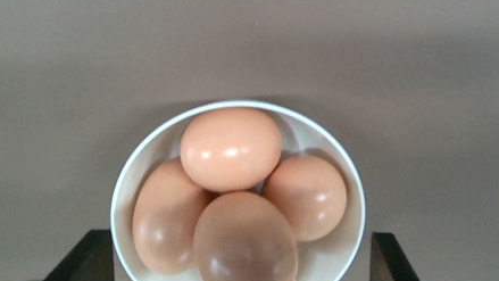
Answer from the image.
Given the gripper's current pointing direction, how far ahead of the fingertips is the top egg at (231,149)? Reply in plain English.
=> Projected onto the approach axis, the distance from the fingertips to the top egg at (231,149) comes to 4.2 centimeters.
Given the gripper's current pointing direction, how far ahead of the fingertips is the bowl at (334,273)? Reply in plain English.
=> Projected onto the approach axis, the distance from the fingertips to the bowl at (334,273) comes to 5.0 centimeters.
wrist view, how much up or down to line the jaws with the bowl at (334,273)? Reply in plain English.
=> The TCP, moving up or down in the tool frame to center on the bowl at (334,273), needs to go 4.2 centimeters down.
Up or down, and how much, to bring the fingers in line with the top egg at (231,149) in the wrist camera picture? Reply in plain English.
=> Measured in the wrist cam image, the top egg at (231,149)'s vertical distance from the end effector's aim line is 2.4 centimeters up.
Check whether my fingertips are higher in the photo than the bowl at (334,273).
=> Yes.
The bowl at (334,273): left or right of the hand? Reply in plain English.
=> To grasp the bowl at (334,273), the jaws have to slide right.
